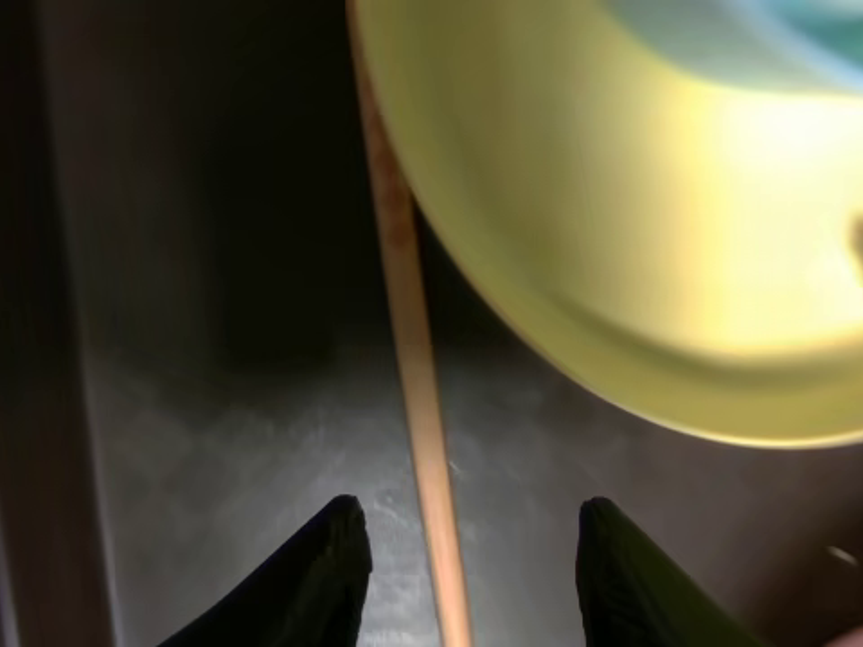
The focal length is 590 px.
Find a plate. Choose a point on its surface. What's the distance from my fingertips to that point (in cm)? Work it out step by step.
Where the fingertips would meet: pixel (458, 531), depth ≈ 9.5 cm
Plate: pixel (666, 207), depth ≈ 12.9 cm
Ahead = object depth - fingertip depth = 12.9 - 9.5 = 3.4 cm
Right of the fingertips ≈ 4.5 cm
Down from the fingertips ≈ -6.0 cm
Total distance = √(ahead² + right² + down²) = √(3.4² + 4.5² + (-6.0)²) = 8.2 cm
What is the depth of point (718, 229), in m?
0.132
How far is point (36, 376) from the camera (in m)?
0.111
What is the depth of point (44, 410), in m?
0.112
